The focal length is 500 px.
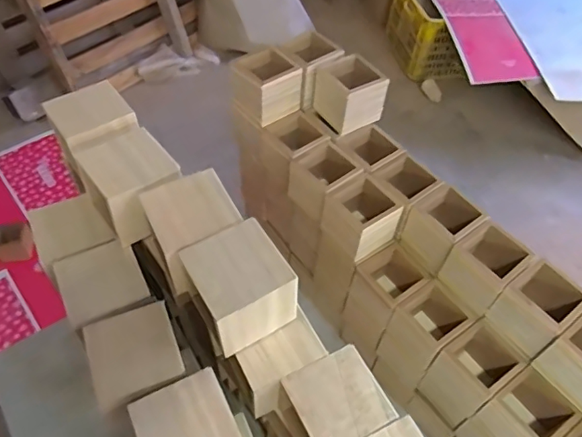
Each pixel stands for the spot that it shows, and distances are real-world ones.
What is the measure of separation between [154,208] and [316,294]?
585 mm

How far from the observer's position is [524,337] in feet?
2.421

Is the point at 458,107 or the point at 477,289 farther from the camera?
the point at 458,107

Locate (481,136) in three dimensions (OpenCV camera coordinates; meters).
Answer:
(0.868, -0.376, 2.281)

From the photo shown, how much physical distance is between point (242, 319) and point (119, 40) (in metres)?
2.077

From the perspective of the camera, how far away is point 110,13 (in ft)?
7.037

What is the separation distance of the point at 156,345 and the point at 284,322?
0.448 feet

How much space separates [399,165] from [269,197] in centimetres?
28.2

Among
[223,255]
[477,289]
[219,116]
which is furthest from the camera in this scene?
[219,116]

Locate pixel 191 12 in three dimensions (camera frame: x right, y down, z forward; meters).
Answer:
(-0.487, -1.005, 2.445)

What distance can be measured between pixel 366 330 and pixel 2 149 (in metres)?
1.763

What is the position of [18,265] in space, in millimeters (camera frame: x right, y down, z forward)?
(-924, 161, 1695)

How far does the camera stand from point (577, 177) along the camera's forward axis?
215.7 cm

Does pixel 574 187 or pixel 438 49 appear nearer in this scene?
pixel 574 187

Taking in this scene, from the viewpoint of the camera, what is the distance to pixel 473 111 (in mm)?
2224

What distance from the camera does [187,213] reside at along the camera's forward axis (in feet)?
1.734

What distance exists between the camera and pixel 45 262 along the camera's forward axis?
0.593 m

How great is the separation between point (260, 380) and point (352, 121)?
1.679 feet

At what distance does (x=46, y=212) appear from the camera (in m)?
0.630

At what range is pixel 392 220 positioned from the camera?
81.5 centimetres

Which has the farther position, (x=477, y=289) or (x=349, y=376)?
(x=477, y=289)

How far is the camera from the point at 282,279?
1.612 ft

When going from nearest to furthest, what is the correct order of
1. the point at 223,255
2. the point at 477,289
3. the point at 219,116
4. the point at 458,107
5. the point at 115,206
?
1. the point at 223,255
2. the point at 115,206
3. the point at 477,289
4. the point at 219,116
5. the point at 458,107
